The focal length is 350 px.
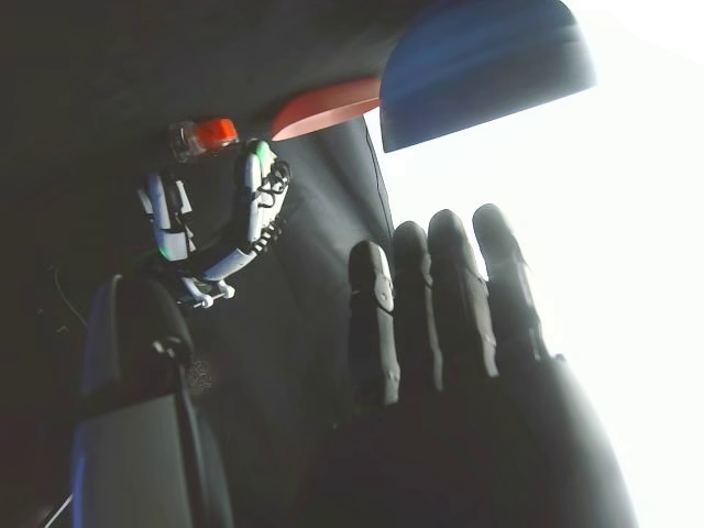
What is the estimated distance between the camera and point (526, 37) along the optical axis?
0.559ft
